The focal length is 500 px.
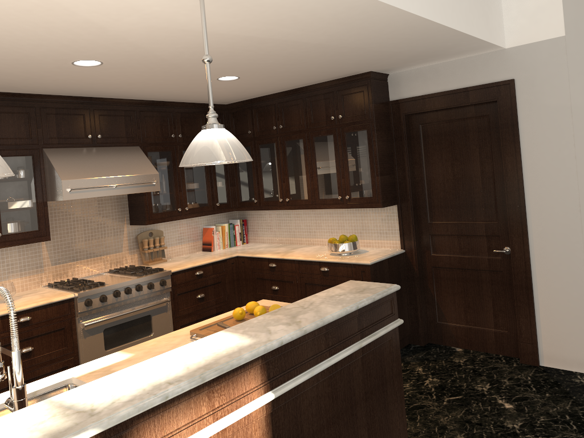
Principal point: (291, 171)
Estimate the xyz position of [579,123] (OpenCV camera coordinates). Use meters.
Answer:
(2.16, -0.36, 3.79)

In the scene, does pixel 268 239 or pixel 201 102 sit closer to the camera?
pixel 201 102

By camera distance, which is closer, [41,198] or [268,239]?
[41,198]

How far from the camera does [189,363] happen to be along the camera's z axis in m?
1.81

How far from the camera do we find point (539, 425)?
3194 millimetres

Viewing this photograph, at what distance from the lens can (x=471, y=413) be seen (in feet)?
11.2

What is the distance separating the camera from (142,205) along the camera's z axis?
16.5 feet

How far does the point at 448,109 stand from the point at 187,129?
107 inches

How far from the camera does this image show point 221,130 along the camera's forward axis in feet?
7.00

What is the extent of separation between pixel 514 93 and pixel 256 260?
2.94m

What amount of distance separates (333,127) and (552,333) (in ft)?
8.38

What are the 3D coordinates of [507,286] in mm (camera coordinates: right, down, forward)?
(1834, 976, 4289)

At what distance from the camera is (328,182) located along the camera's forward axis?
16.4 feet

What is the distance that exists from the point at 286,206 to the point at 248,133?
96 centimetres

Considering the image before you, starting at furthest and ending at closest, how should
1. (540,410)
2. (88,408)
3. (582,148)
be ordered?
(582,148)
(540,410)
(88,408)

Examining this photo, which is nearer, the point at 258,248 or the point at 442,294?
the point at 442,294

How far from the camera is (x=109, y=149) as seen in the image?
187 inches

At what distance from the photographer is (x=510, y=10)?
4.07 metres

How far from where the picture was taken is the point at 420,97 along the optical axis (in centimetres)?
460

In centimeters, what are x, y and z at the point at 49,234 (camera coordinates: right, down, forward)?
(-206, 53, 429)

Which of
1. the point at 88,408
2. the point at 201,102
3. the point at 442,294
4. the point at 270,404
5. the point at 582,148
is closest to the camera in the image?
the point at 88,408

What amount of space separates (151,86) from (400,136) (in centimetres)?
231

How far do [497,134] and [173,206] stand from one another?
3220mm
